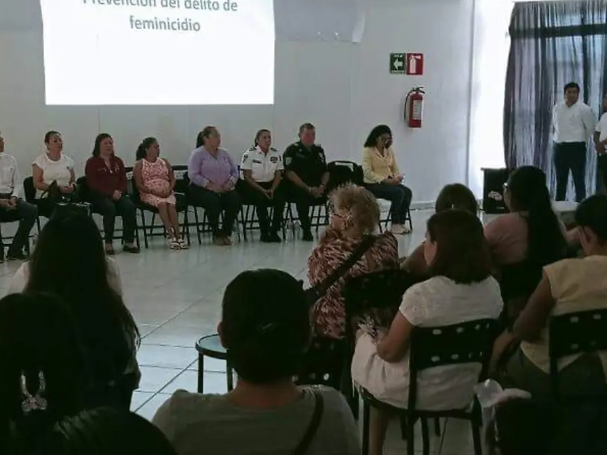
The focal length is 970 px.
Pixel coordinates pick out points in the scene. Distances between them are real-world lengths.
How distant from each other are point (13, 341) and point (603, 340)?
232 cm

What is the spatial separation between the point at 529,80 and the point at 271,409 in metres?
11.5

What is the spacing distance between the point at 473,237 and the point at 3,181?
6252mm

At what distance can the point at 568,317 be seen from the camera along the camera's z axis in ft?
11.0

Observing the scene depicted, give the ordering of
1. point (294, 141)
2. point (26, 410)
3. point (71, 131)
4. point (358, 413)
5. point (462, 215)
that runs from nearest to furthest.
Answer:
1. point (26, 410)
2. point (462, 215)
3. point (358, 413)
4. point (71, 131)
5. point (294, 141)

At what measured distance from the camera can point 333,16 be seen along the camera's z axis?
11.6 meters

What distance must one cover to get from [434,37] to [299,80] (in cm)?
221

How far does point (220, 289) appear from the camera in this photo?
7.36 meters

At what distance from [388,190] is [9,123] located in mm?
4106

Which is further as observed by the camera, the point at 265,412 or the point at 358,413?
the point at 358,413

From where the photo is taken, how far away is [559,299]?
3.51 metres

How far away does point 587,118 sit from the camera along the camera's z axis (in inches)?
460

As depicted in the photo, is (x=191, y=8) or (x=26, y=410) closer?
(x=26, y=410)

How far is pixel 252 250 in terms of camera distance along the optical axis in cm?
934

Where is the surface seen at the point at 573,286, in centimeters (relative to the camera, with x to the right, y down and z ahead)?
(93, 20, 350)

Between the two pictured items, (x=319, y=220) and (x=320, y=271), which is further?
(x=319, y=220)

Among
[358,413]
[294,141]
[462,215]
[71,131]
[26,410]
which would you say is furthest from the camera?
[294,141]

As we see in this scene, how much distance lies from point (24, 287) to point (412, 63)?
9972 mm

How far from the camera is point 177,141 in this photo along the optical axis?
1042cm

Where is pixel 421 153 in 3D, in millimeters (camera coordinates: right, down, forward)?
(1499, -957, 12697)

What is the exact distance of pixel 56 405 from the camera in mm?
1744

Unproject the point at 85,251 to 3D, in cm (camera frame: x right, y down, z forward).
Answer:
(-65, 7, 285)

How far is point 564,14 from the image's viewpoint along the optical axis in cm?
1238
